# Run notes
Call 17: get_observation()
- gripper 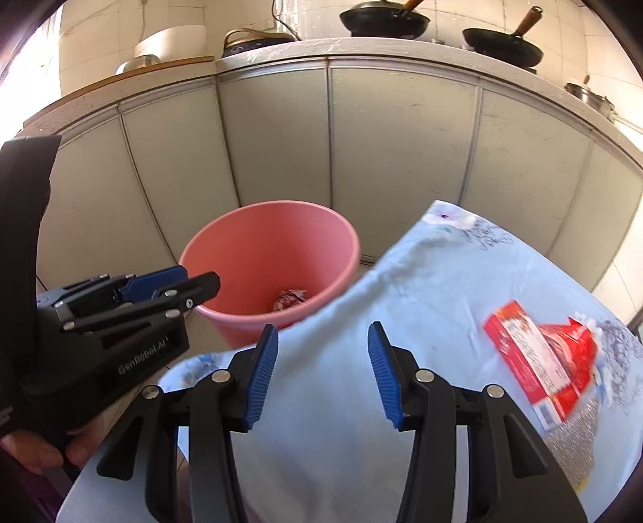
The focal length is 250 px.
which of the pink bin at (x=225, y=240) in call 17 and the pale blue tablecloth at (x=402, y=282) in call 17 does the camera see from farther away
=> pink bin
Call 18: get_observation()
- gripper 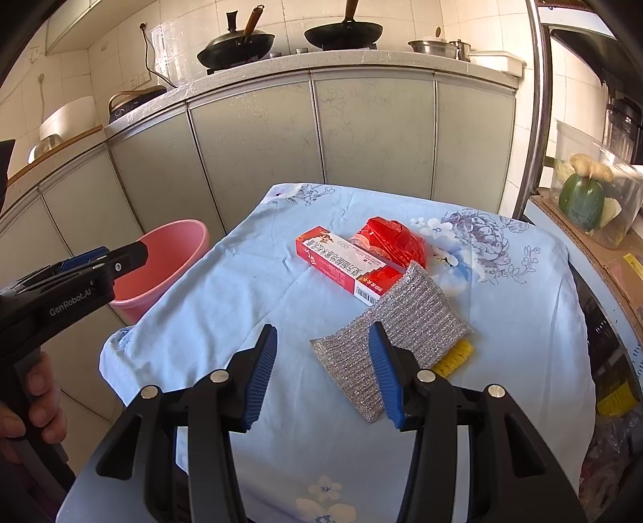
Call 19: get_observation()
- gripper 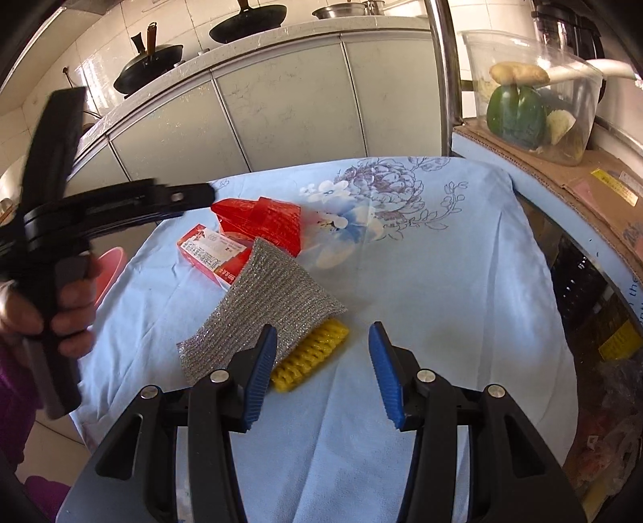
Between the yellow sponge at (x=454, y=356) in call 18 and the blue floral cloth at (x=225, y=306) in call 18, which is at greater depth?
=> blue floral cloth
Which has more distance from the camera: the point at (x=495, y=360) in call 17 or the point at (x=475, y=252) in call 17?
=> point at (x=475, y=252) in call 17
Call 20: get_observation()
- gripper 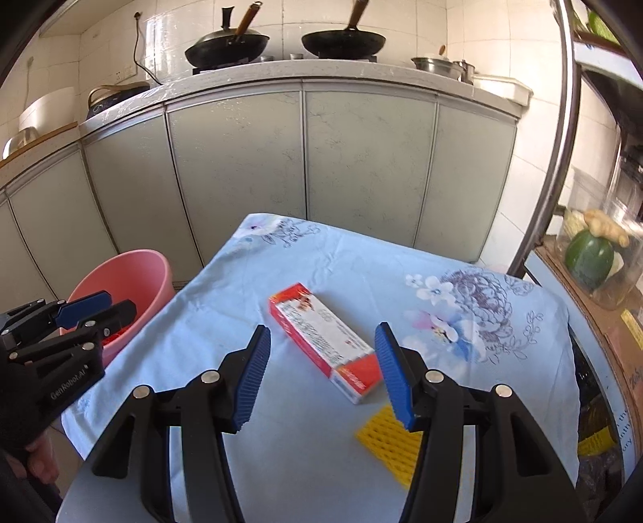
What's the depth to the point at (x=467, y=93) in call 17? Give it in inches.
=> 16.6
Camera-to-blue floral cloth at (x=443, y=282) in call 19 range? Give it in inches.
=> 6.9
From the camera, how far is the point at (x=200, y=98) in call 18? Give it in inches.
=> 22.1
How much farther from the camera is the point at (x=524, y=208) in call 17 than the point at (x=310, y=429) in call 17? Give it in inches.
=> 15.5
